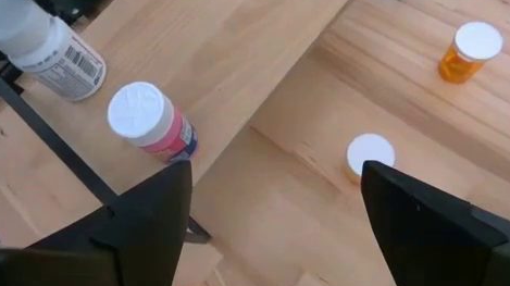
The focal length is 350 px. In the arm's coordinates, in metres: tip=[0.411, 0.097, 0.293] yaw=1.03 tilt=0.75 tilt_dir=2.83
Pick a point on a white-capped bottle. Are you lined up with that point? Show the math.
White-capped bottle: at (48, 51)
Going straight down, the gripper lands at: (315, 228)
Offset right in the image ≈ -0.178 m
Offset up in the image ≈ 0.114 m
Image right, in the arm's axes = (cos(yaw), sin(yaw)) = (cos(1.03), sin(1.03)) = (0.515, 0.857)
Image up, in the arm's axes = (-sin(yaw), cos(yaw)) = (-0.857, 0.515)
Move = offset right · image right + offset up · image up = -0.178 · (0.515, 0.857) + 0.114 · (-0.857, 0.515) = (-0.189, -0.094) m
Target = tip + move = (0.411, 0.097) + (-0.189, -0.094) = (0.222, 0.003) m
Length of the move = √((-0.189)² + (-0.094)²) = 0.211 m
Lined up (within 0.02 m)? 0.211 ≥ 0.02, so no
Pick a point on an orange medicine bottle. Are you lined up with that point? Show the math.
Orange medicine bottle: at (479, 41)
Going straight down, the gripper lands at: (315, 228)
Offset right in the image ≈ 0.183 m
Offset up in the image ≈ 0.180 m
Image right, in the arm's axes = (cos(yaw), sin(yaw)) = (cos(1.03), sin(1.03)) = (0.515, 0.857)
Image up, in the arm's axes = (-sin(yaw), cos(yaw)) = (-0.857, 0.515)
Move = offset right · image right + offset up · image up = 0.183 · (0.515, 0.857) + 0.180 · (-0.857, 0.515) = (-0.060, 0.250) m
Target = tip + move = (0.411, 0.097) + (-0.060, 0.250) = (0.351, 0.347) m
Length of the move = √((-0.060)² + 0.250²) = 0.257 m
Lined up (within 0.02 m)? 0.257 ≥ 0.02, so no
